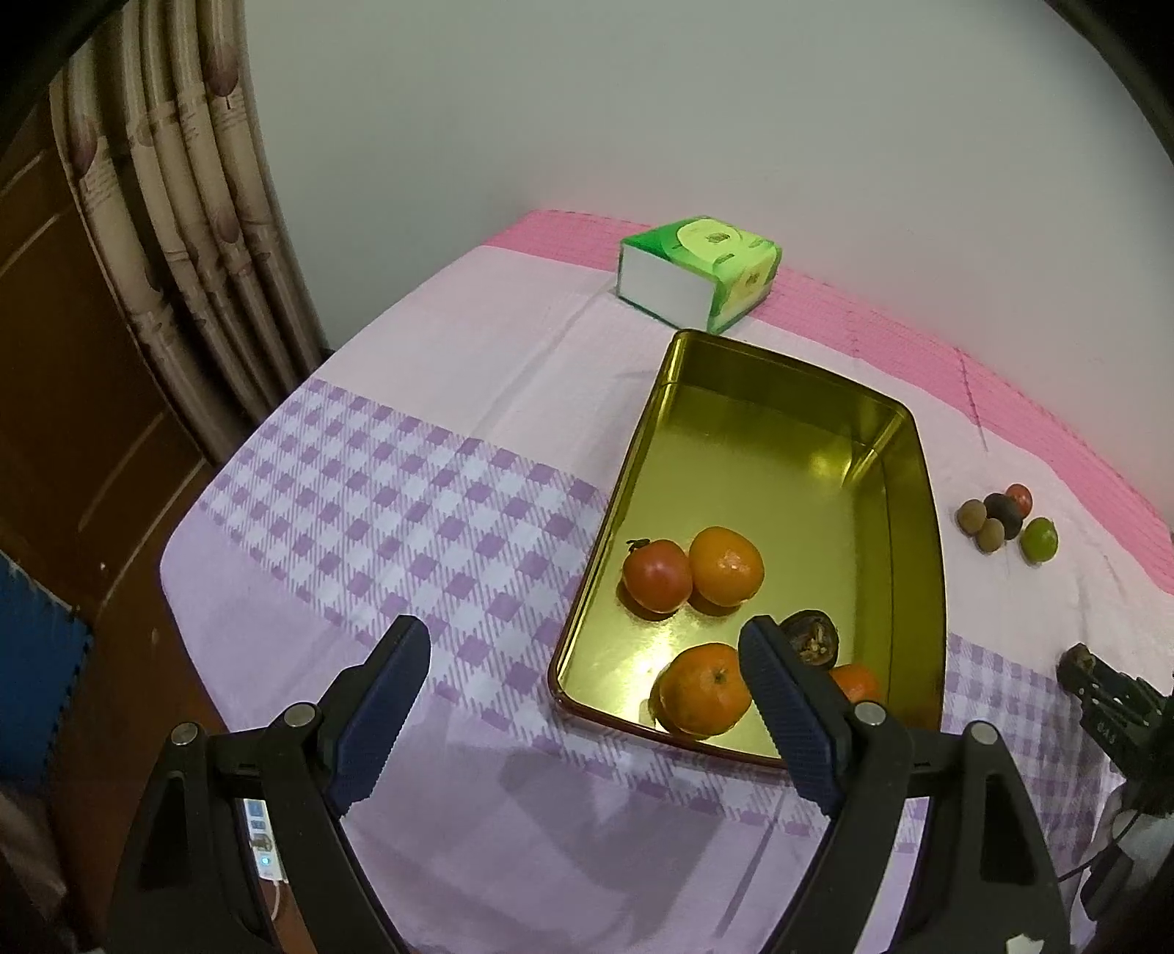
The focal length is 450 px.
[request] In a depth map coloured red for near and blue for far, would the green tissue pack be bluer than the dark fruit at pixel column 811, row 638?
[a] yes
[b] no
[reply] [a]
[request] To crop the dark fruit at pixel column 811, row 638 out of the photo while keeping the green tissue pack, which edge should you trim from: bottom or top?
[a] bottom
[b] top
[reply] [a]
